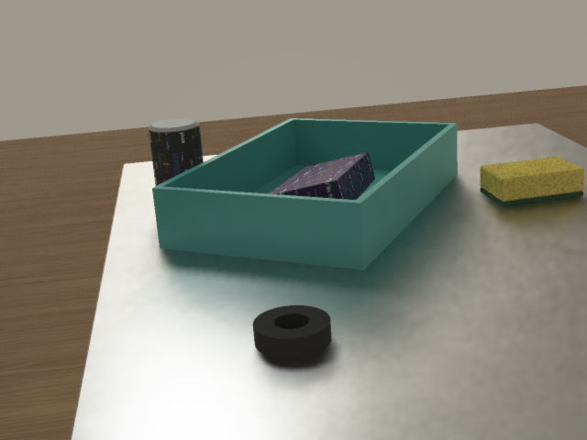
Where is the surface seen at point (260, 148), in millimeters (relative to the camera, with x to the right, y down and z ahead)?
(-47, -102, 1241)

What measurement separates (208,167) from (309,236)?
0.225m

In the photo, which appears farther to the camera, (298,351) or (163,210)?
(163,210)

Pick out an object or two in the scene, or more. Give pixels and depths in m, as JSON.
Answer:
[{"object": "sponge", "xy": [531, 181], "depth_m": 1.102}]

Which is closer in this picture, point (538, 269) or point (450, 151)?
point (538, 269)

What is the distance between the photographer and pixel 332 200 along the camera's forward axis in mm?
929

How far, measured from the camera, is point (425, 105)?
5764mm

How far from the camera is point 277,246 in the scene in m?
0.973

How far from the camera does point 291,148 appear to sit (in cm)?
133.4

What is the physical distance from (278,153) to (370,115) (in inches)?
172.46

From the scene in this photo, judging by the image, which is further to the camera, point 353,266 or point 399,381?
point 353,266

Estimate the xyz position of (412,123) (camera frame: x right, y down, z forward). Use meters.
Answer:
(0.170, -0.139, 1.255)

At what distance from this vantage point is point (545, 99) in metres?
5.697

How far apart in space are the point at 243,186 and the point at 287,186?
7.03 inches

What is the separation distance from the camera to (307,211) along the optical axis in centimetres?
94.3

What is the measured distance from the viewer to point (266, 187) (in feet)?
4.105

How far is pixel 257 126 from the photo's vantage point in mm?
5499

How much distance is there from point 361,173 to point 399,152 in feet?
0.660
